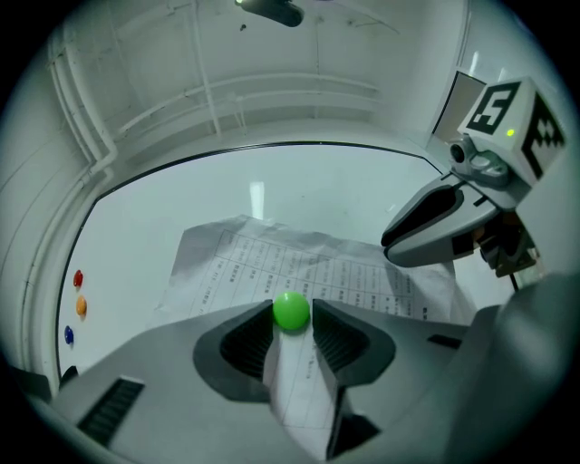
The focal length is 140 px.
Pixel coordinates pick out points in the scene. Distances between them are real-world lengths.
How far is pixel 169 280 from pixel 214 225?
7.4 cm

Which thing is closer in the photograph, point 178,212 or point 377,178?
point 178,212

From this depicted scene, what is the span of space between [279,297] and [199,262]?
0.269ft

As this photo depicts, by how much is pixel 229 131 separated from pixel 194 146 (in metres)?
0.47

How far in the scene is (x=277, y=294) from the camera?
0.350 ft

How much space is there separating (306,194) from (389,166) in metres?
0.26

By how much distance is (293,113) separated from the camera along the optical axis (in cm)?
159.4

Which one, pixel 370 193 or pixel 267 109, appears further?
pixel 267 109

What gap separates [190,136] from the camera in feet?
4.48

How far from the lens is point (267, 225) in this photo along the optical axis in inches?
5.73

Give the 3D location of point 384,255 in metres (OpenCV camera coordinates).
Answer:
(0.095, 0.024, 0.123)

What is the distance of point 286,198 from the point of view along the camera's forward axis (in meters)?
0.17

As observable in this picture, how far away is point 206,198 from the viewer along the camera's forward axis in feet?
0.54

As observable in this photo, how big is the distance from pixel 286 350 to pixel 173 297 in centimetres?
10.7

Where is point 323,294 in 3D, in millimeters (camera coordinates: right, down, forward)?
(28, 54, 109)

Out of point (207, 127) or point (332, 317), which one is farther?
point (207, 127)

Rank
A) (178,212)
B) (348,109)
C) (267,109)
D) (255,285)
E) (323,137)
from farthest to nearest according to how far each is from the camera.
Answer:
(348,109), (267,109), (323,137), (178,212), (255,285)

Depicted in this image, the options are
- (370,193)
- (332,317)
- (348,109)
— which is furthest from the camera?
(348,109)

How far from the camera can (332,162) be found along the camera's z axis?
24.2 cm

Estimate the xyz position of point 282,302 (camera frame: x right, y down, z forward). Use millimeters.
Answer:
(-8, 60, 109)

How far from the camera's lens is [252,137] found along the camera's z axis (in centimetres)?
123.1

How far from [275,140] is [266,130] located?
37.6cm

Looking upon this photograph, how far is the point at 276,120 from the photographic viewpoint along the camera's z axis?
1.60 meters
